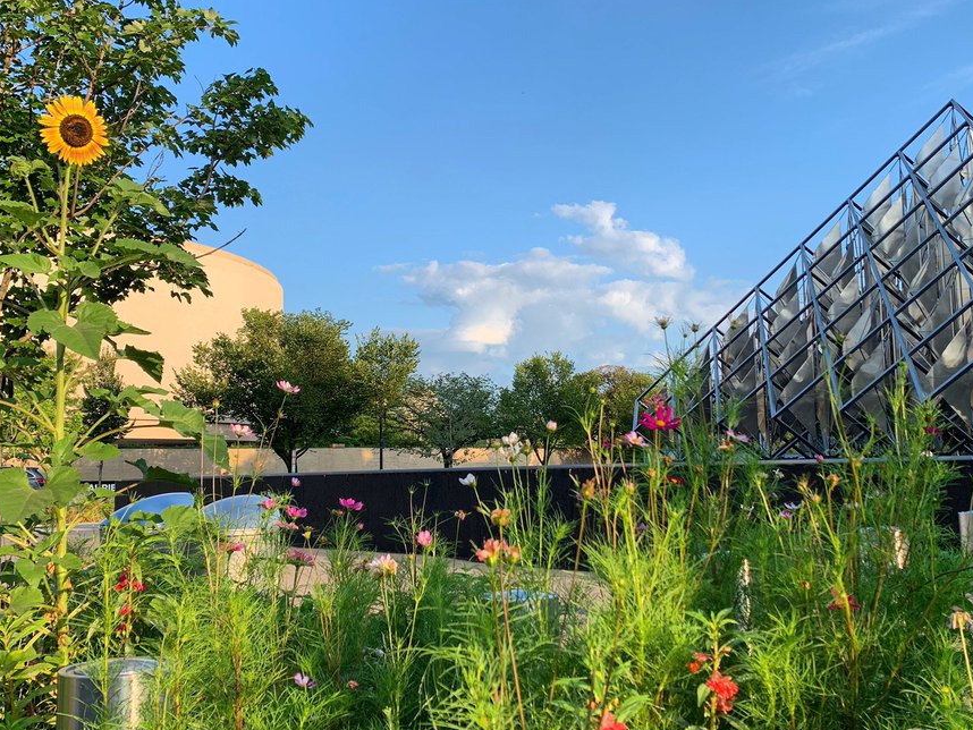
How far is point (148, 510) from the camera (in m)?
3.396
